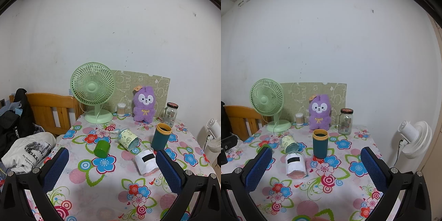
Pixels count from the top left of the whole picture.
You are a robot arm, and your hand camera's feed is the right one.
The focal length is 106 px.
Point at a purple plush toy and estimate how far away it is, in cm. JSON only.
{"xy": [320, 112], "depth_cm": 62.4}
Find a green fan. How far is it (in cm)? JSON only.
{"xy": [269, 105], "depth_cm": 53.0}
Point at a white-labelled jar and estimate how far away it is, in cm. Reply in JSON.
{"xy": [295, 164], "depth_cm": 29.9}
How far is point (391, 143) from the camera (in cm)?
72.2
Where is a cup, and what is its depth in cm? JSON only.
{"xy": [320, 143], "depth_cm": 38.1}
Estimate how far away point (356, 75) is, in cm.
61.5
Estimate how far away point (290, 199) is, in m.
0.231
